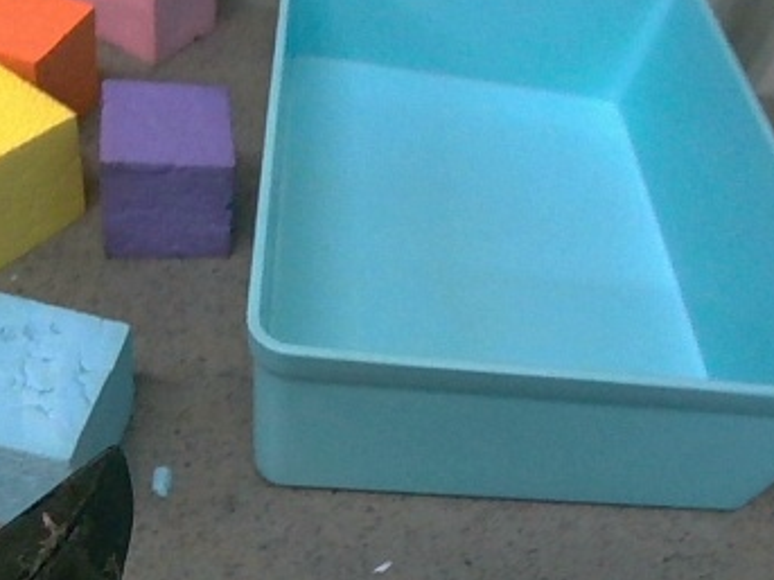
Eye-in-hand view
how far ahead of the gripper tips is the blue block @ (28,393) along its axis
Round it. 17 cm
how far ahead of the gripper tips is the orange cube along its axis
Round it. 36 cm
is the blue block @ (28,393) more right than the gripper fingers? no
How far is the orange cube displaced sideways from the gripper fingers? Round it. 19 cm left
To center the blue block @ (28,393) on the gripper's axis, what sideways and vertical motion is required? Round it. 14 cm left; 12 cm down
